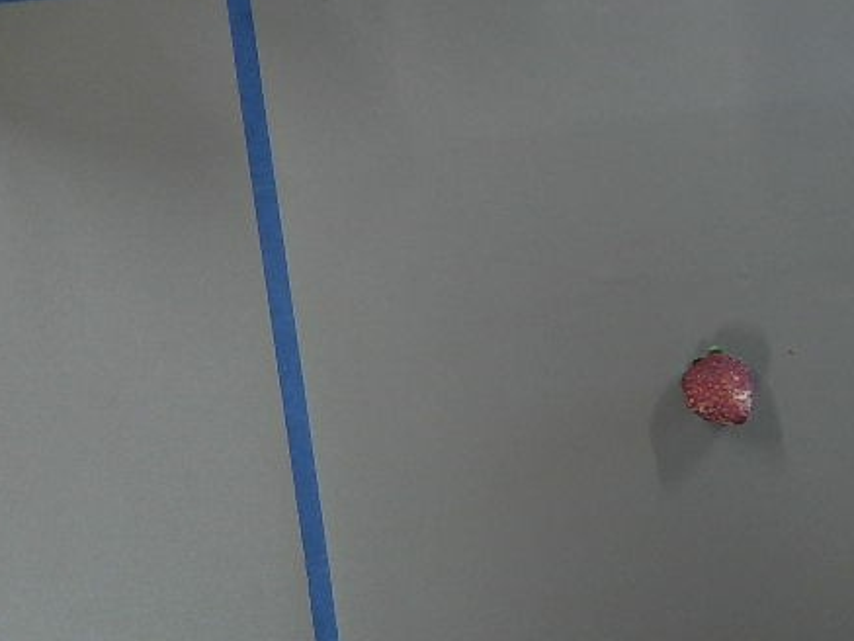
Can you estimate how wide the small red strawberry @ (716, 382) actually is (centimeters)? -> 3.1 cm
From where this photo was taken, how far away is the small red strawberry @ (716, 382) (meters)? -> 0.383 m
